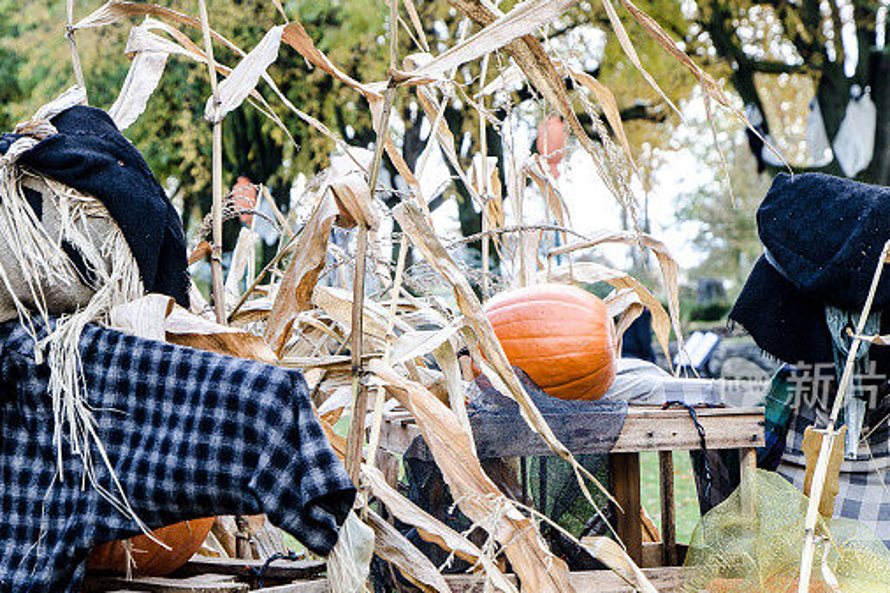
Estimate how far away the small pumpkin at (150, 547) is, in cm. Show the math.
Edge pixels: (87, 568), (209, 534)
Actual size ≈ 24.2 cm
Size in pixels = √((209 - 87)² + (568 - 534)²) = 127 px
Focal length ≈ 1180 px
Distance = focal length · actual size / size in pixels = 1180 · 24.2 / 127 = 224.9 cm
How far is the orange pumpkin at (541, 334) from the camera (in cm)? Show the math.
Edge pixels: (488, 321), (612, 321)
Actual size ≈ 26.4 cm
Size in pixels = 612 - 488 = 124 px
Distance = focal length · actual size / size in pixels = 1180 · 26.4 / 124 = 251.2 cm
